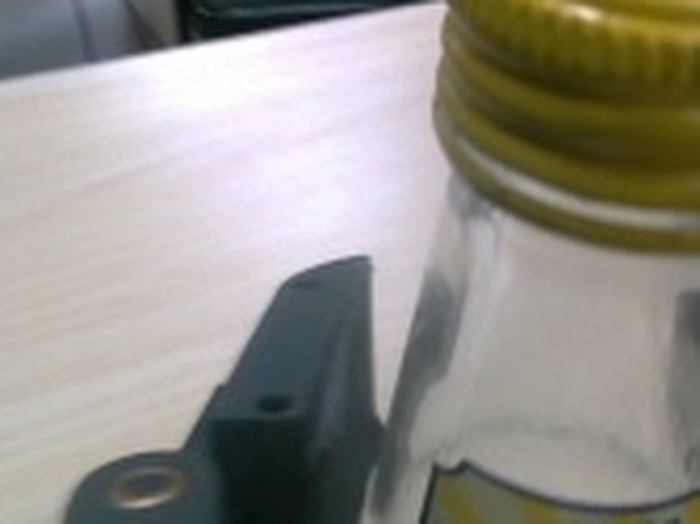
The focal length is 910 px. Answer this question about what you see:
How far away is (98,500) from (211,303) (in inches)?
10.89

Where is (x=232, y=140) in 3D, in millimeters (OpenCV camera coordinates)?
(-53, -56, 430)

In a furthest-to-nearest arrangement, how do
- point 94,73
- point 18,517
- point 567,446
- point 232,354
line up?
1. point 94,73
2. point 232,354
3. point 18,517
4. point 567,446

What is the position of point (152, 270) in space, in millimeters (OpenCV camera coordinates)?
(-74, 3, 358)

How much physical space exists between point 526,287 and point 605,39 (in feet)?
0.07

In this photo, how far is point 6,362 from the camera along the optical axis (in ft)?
1.05

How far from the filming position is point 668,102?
0.06 m

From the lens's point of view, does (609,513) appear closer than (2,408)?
Yes

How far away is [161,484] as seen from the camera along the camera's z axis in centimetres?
7.0

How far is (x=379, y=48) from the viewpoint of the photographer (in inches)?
19.80

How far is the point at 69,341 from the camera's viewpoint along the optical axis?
0.33 meters

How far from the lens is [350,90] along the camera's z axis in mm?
467

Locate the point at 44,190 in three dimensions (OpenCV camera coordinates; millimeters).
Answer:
(-127, -30, 401)

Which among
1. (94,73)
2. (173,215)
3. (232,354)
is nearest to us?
(232,354)

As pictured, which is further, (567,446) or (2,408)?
(2,408)

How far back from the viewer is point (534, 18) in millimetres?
60

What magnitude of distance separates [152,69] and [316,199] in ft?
0.48

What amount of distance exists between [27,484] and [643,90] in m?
0.26

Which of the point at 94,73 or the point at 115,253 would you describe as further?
the point at 94,73

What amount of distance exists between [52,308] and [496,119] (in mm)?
303

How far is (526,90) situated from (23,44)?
1.88m

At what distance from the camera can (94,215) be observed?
15.22 inches

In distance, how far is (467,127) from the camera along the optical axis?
0.07 metres
